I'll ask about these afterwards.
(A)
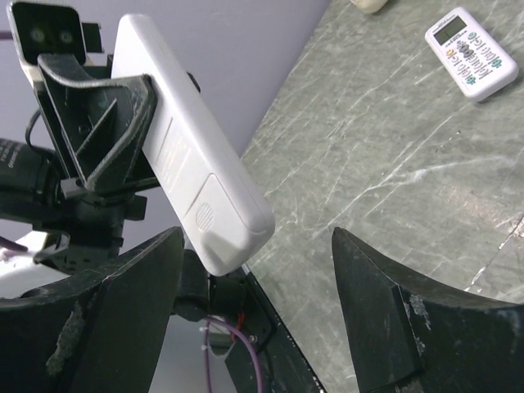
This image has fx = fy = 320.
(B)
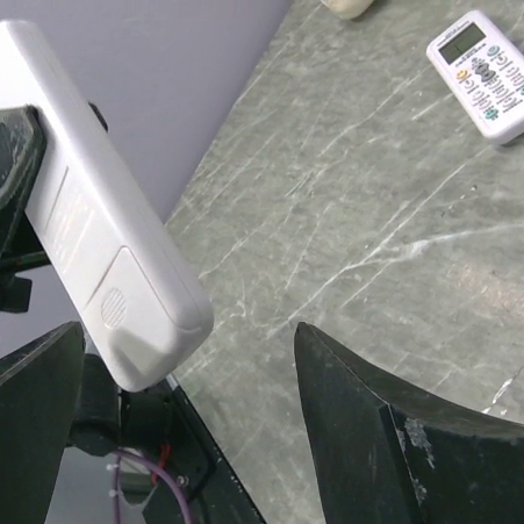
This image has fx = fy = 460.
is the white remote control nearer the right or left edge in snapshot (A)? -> Right.
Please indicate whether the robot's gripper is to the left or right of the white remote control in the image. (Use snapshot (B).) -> Left.
